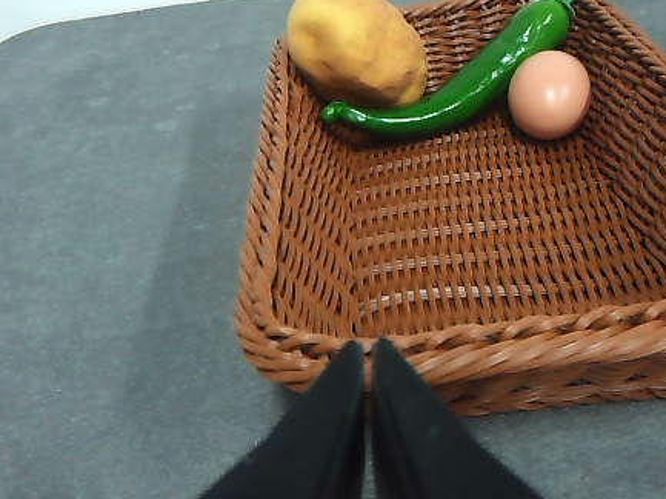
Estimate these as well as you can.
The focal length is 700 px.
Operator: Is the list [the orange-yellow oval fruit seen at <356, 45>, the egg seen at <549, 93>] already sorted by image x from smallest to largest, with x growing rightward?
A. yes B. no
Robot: A. yes
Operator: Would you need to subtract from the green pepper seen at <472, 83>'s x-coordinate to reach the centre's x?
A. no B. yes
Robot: B. yes
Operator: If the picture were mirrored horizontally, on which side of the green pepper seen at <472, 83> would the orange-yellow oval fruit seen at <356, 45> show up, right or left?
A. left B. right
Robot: B. right
